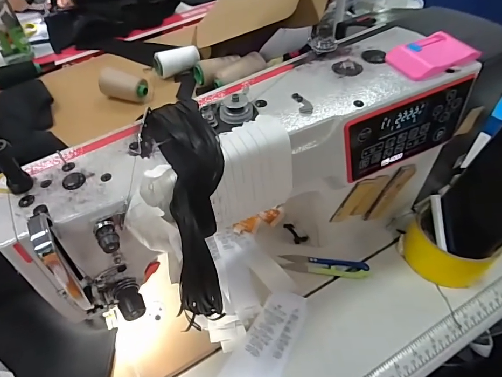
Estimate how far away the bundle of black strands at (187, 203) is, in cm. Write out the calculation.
Opposite edges: (166, 104), (222, 317)
Actual size ≈ 18.0 cm
Size in the image = √((222 − 166)² + (317 − 104)²) = 220 px
Focal length ≈ 350 px
Distance = focal length × actual size / size in the image = 350 × 18.0 / 220 = 28.6 cm
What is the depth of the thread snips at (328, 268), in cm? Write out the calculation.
Opposite edges: (279, 262), (369, 271)
Actual size ≈ 11.2 cm
Size in the image = √((369 − 279)² + (271 − 262)²) = 90 px
Distance = focal length × actual size / size in the image = 350 × 11.2 / 90 = 43.6 cm
